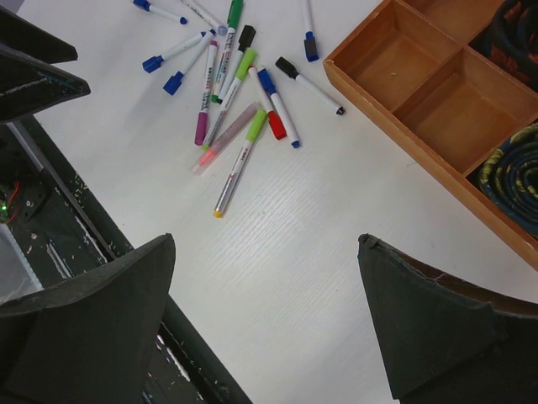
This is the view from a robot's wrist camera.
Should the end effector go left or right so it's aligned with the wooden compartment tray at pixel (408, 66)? right
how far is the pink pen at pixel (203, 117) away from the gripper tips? approx. 30.7cm
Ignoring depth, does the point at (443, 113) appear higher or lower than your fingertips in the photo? higher
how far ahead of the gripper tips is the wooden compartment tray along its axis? approx. 24.2cm
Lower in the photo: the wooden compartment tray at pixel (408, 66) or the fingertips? the fingertips
